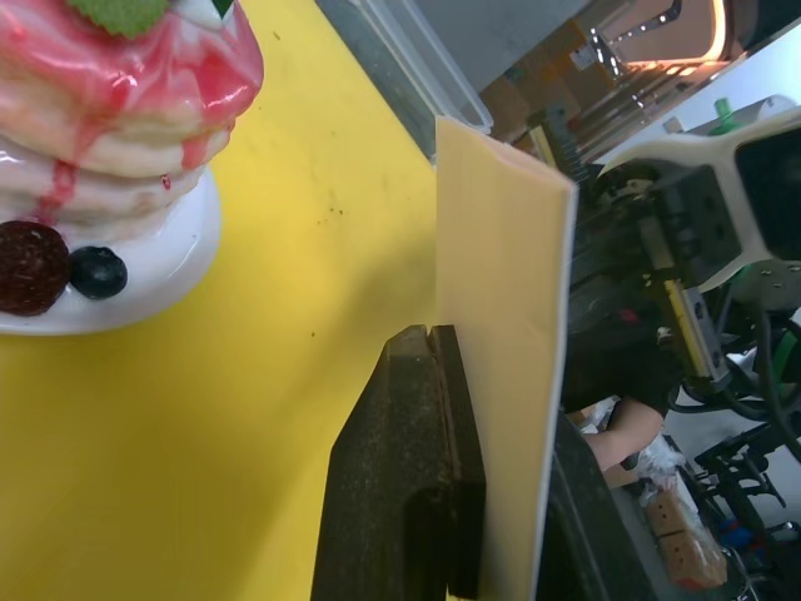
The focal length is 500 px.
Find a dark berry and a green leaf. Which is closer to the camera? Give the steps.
Dark berry: pixel (98, 269), depth ~ 11.4 cm
Green leaf: pixel (129, 19), depth ~ 8.5 cm
Compare the depths: 8.5 < 11.4
Closer: green leaf
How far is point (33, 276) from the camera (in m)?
0.099
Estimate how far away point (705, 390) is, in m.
0.176
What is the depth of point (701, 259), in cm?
16.2
